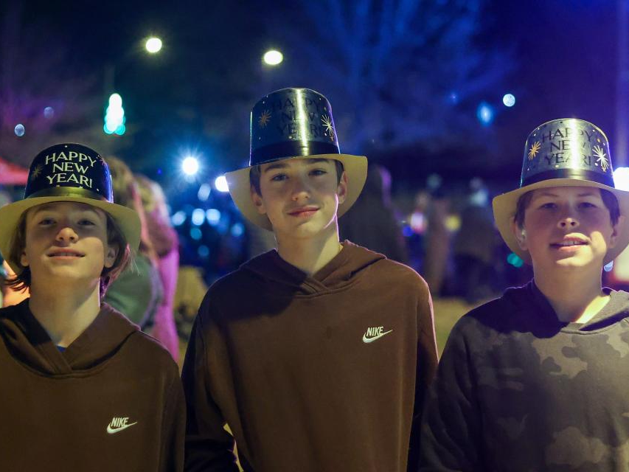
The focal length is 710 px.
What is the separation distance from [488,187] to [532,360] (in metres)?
32.0

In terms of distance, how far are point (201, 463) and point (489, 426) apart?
1021 millimetres

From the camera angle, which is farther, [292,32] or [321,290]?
[292,32]

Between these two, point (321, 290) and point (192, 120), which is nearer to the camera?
point (321, 290)

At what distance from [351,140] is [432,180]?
40.2ft

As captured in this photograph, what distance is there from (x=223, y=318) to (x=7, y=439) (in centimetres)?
83

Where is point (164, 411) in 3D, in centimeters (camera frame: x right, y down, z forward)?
(-52, 60, 244)

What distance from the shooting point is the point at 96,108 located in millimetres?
23850

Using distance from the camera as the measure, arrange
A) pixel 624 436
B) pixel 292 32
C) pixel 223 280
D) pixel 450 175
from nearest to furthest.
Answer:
pixel 624 436 < pixel 223 280 < pixel 292 32 < pixel 450 175

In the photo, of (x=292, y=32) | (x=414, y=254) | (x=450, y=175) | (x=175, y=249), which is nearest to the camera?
(x=175, y=249)

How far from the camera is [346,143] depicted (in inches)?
793

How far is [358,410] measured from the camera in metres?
2.53

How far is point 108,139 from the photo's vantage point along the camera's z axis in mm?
19706

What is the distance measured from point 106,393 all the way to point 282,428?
2.05 ft

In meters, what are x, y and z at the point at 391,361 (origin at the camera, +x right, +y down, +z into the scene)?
(0.28, 0.46, 2.62)

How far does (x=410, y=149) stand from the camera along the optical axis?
31.7m

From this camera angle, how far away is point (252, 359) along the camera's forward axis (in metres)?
2.59

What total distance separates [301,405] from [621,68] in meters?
11.9

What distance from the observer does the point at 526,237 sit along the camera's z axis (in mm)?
2621

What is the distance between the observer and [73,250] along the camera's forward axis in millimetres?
2449

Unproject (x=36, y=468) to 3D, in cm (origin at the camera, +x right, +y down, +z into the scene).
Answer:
(-87, 72, 221)

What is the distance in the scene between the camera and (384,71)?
2263 cm

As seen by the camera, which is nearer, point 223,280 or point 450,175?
point 223,280
